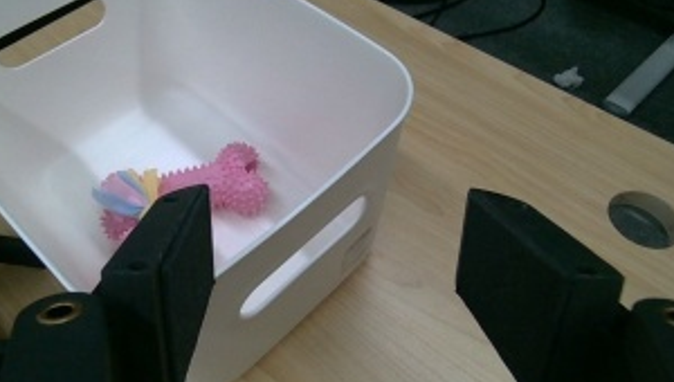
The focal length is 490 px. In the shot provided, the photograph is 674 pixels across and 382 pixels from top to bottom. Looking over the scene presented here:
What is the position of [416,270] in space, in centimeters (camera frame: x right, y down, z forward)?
(5.4, 5.5, 34.1)

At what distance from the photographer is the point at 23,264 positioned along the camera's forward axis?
0.317m

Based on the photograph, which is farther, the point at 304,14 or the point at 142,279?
the point at 304,14

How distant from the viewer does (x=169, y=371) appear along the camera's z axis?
0.237ft

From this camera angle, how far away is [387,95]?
25.7 cm

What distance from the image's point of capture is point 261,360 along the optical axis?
0.980 ft

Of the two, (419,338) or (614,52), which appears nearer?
(419,338)

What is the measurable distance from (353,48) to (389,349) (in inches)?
7.17

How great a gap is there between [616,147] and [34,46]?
0.541 metres

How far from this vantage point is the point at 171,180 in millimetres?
335

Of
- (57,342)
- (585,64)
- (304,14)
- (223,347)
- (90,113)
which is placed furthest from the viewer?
(585,64)

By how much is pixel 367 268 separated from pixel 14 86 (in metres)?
0.279

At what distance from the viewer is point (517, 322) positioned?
0.083m

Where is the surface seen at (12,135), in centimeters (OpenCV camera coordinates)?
(-23.7, -4.0, 33.7)

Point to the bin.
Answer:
(326,28)

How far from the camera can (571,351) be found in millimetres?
75

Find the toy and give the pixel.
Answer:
(214, 185)

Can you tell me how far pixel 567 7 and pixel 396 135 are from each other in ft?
5.359

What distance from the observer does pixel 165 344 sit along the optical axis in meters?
0.070
